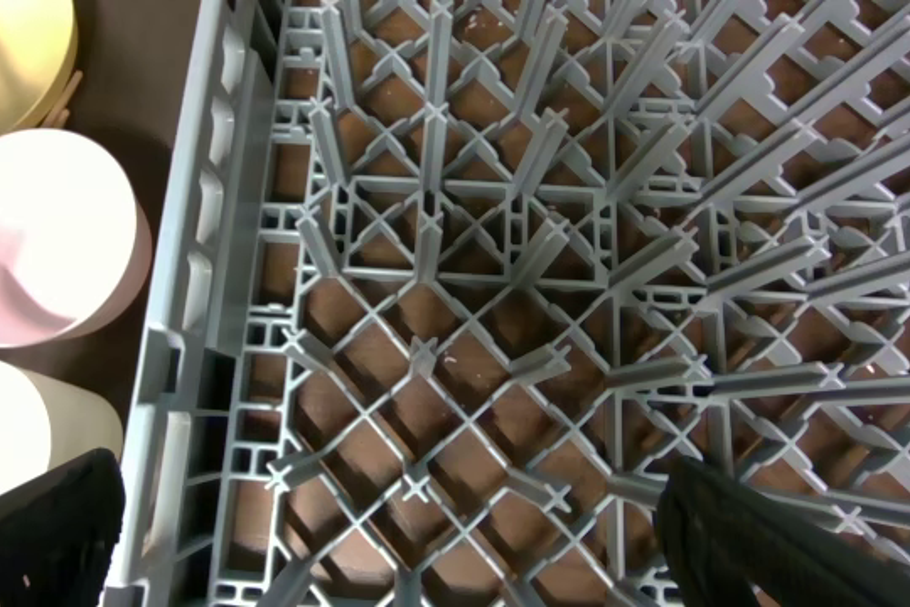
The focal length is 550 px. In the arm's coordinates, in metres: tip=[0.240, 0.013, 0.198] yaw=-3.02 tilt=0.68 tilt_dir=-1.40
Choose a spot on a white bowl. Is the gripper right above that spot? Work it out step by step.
White bowl: pixel (29, 236)
Going straight down, the gripper lands at: (403, 462)
Offset right in the image: about -0.219 m
Offset up in the image: about 0.126 m
Image right, in the arm's axes = (cos(yaw), sin(yaw)) = (cos(-3.02), sin(-3.02)) = (-0.993, -0.121)
Image up, in the arm's axes = (-sin(yaw), cos(yaw)) = (0.121, -0.993)
Move = offset right * image right + offset up * image up = -0.219 * (-0.993, -0.121) + 0.126 * (0.121, -0.993) = (0.233, -0.099) m
Target = tip + move = (0.240, 0.013) + (0.233, -0.099) = (0.473, -0.086) m
Distance to move = sqrt(0.233^2 + (-0.099)^2) = 0.253 m
Lined up (within 0.02 m)? 0.253 >= 0.02, so no
